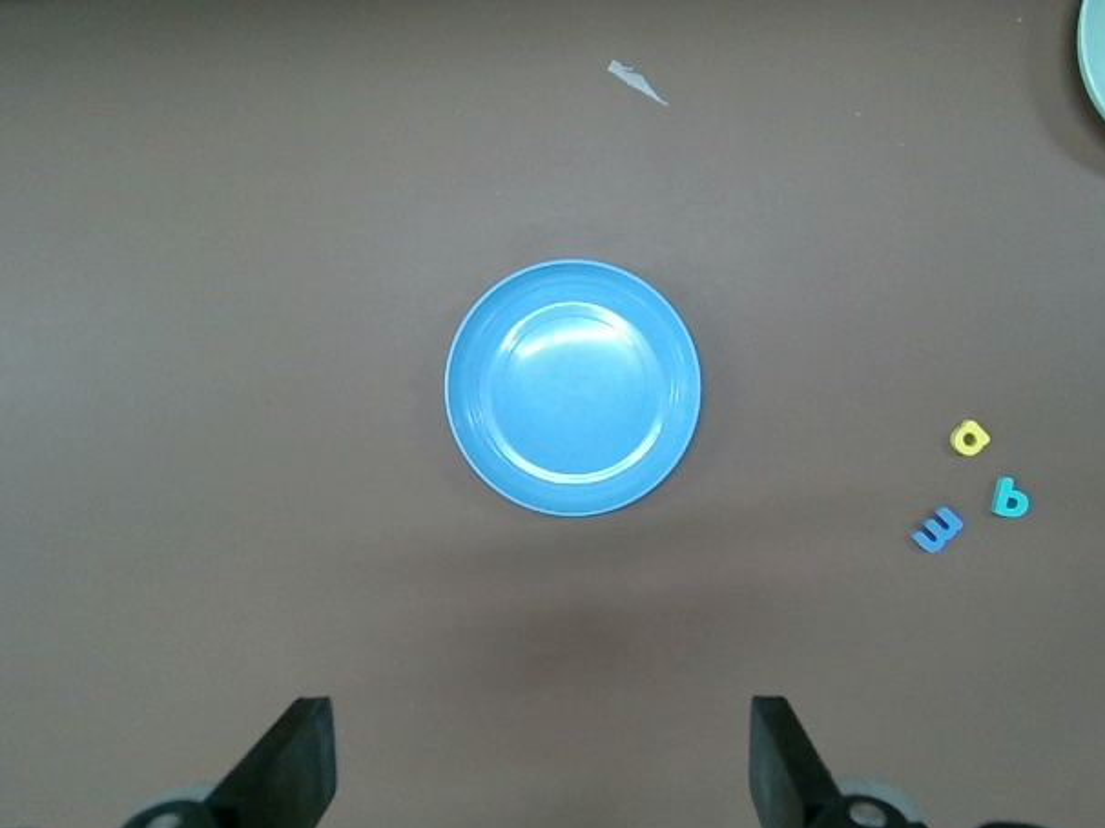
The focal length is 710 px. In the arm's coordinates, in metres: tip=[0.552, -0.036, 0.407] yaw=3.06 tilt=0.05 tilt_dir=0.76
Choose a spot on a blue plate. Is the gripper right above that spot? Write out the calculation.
Blue plate: at (575, 387)
Spot straight below the gripper: (594, 459)
Offset right in the image ≈ -0.014 m
Offset up in the image ≈ 0.057 m
Image right, in the arm's axes = (cos(yaw), sin(yaw)) = (cos(3.06), sin(3.06)) = (-0.997, 0.082)
Image up, in the arm's axes = (-sin(yaw), cos(yaw)) = (-0.082, -0.997)
Move = offset right × image right + offset up × image up = -0.014 × (-0.997, 0.082) + 0.057 × (-0.082, -0.997) = (0.009, -0.058) m
New position = tip + move = (0.552, -0.036) + (0.009, -0.058) = (0.561, -0.094) m
Distance to move = √(0.009² + (-0.058)²) = 0.059 m
Lined up (within 0.02 m)? 0.059 ≥ 0.02, so no
